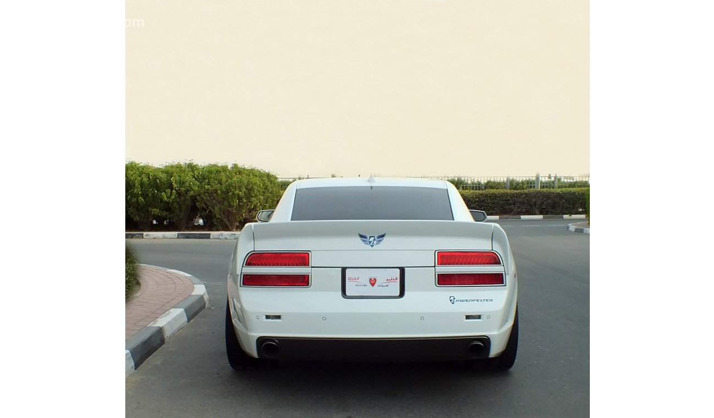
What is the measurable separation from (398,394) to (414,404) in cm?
21

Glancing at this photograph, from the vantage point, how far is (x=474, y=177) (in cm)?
2739

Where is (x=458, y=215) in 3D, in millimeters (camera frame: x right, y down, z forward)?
(733, 48, 4507)

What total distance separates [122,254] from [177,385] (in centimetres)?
96

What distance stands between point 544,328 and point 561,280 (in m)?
3.11

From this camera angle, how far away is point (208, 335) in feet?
18.2

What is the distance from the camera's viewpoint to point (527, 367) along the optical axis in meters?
4.53

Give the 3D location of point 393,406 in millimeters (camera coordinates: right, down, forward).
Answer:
(217, 1174, 3733)

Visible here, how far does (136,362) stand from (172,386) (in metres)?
0.59

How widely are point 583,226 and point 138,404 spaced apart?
16077mm

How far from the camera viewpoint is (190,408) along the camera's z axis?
12.2 feet

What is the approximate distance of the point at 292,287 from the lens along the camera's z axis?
3.61m

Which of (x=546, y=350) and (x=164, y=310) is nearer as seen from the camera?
(x=546, y=350)

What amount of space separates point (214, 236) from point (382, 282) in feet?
40.4

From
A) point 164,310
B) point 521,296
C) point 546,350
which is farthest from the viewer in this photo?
point 521,296

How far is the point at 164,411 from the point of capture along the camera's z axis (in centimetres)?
369

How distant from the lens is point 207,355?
16.1ft

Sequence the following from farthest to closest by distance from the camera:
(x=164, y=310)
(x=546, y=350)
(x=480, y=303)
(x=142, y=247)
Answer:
(x=142, y=247) → (x=164, y=310) → (x=546, y=350) → (x=480, y=303)

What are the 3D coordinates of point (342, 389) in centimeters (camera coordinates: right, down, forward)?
(-10, 117, 405)

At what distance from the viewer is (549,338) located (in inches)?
211

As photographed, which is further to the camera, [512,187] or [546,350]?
[512,187]

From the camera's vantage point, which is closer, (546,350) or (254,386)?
(254,386)

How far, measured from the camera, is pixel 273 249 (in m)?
3.65
